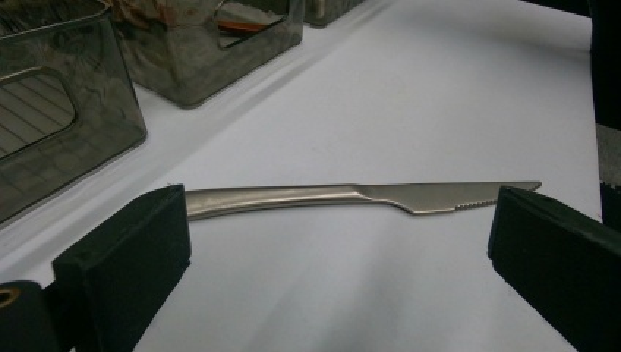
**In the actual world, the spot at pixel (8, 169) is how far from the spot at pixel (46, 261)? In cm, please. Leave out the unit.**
4.4

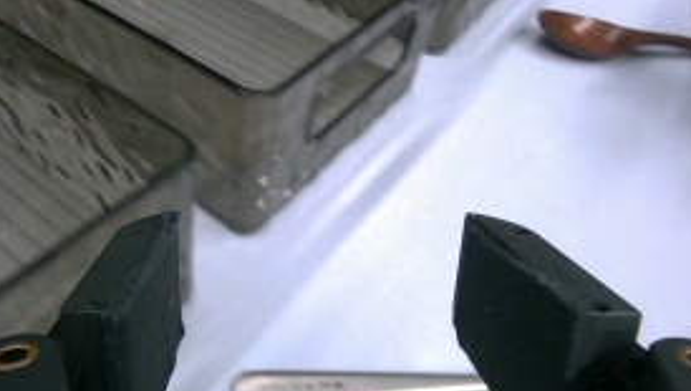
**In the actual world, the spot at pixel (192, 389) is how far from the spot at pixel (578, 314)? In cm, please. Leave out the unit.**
15.1

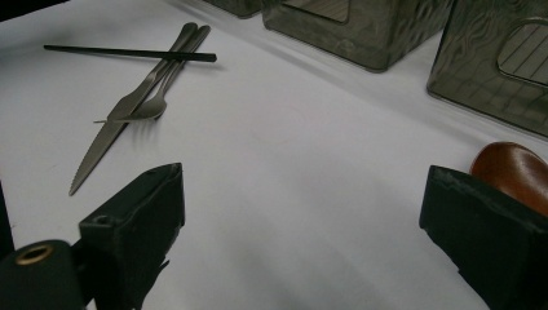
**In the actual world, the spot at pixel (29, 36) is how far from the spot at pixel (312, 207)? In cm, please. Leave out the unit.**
44.0

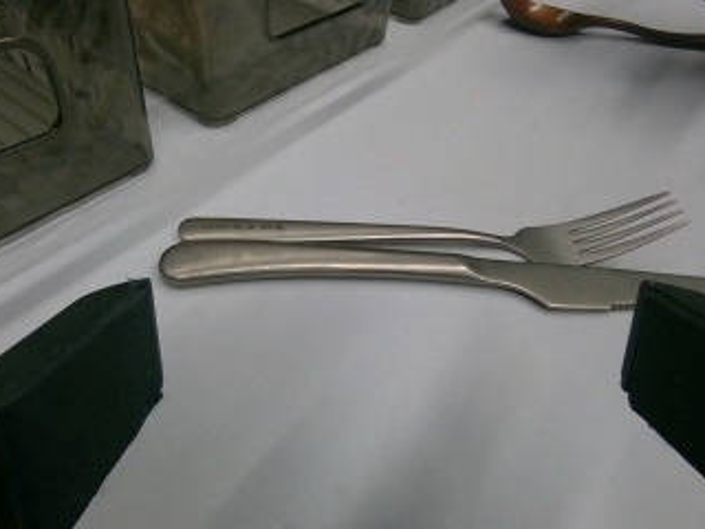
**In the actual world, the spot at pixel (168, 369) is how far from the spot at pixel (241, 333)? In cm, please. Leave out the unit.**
2.4

